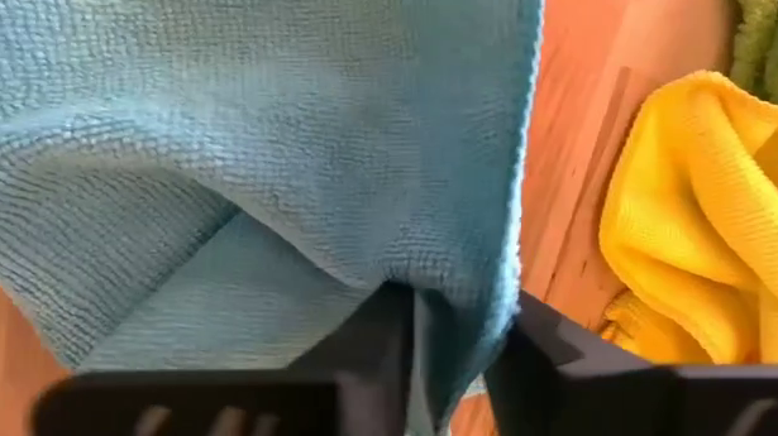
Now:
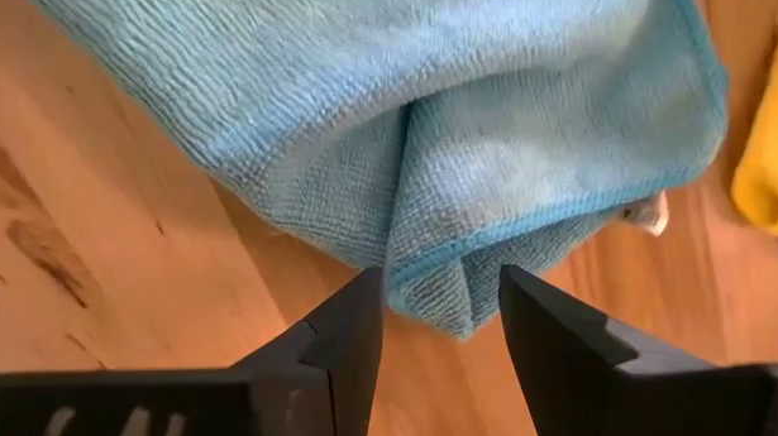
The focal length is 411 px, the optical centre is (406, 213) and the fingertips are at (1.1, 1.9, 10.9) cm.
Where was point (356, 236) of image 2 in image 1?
[72, 312]
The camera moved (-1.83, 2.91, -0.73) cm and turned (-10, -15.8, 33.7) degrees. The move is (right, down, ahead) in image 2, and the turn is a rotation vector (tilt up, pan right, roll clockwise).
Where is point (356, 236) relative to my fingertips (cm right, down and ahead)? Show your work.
Match in image 1: (72, 312)
Lens distortion: small
With the camera's turn undone = (72, 312) rotated by (10, 15.8, -33.7) degrees = (303, 342)
Shift in y = 342 − 236 = 106 px
Pixels from centre = 342 − 213 = 129 px
Depth = (focal length × move down − pixels from centre × move ahead) ÷ shift = (411 × 2.91 − 129 × (-0.73)) ÷ 106 = (1196.01 − (-94.17)) ÷ 106 = 1290.18 ÷ 106 = 12.2 cm
Right of the camera = (x − centre x) × depth ÷ focal length = (356 − 406) × 12.2 ÷ 411 = -1.5 cm
Down from the camera = (y − centre y) × depth ÷ focal length = (236 − 213) × 12.2 ÷ 411 = 0.7 cm
From the fingertips = (right, down, depth) − fingertips = (-1.5, 0.7, 12.2) − (1.1, 1.9, 10.9) = (-2.6, -1.2, 1.3) cm
If I closed now, would that point be between the fingertips? no
